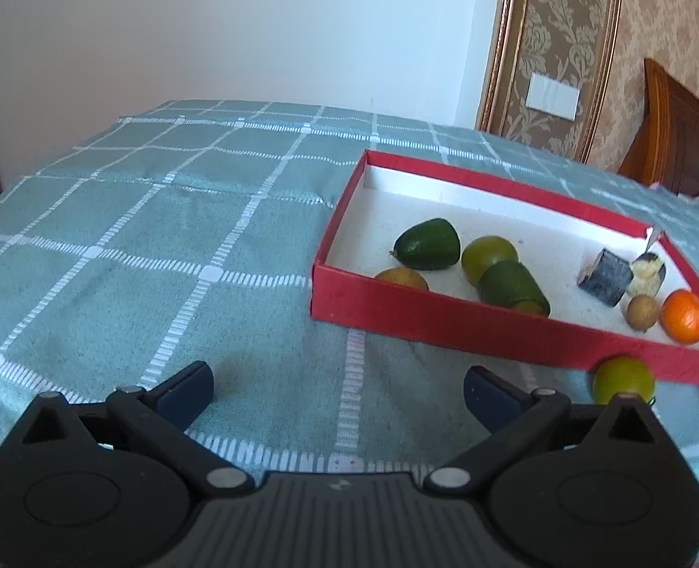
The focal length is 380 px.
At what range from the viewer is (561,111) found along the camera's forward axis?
80.6 centimetres

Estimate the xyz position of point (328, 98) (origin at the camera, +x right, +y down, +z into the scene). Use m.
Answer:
(-0.046, -0.419, 0.790)

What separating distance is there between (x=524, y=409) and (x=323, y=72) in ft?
2.73

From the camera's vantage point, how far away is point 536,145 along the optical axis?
0.86 meters

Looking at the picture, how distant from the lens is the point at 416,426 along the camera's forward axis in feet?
0.49

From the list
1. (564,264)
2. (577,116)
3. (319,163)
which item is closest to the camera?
(564,264)

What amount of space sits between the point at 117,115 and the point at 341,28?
546mm

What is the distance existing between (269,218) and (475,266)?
0.15 metres

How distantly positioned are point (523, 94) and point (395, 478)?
950mm

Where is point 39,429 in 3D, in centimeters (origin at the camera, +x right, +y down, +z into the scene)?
(-7.7, 3.7, 6.6)

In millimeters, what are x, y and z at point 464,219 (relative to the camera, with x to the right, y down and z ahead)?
(97, -53, 307)

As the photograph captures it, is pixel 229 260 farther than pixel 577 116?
No

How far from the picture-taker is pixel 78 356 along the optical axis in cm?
14.7

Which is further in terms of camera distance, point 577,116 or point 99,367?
point 577,116

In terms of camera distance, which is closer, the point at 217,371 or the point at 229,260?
the point at 217,371

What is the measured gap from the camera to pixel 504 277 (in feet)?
0.62

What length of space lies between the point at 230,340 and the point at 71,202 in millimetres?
223

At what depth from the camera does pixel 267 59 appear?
0.71 metres

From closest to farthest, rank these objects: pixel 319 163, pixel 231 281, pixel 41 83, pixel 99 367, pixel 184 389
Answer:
pixel 184 389, pixel 99 367, pixel 231 281, pixel 319 163, pixel 41 83

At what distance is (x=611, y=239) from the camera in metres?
0.32

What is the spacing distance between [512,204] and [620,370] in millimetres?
205

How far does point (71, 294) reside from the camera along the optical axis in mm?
178

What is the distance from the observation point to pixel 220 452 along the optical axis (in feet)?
0.42
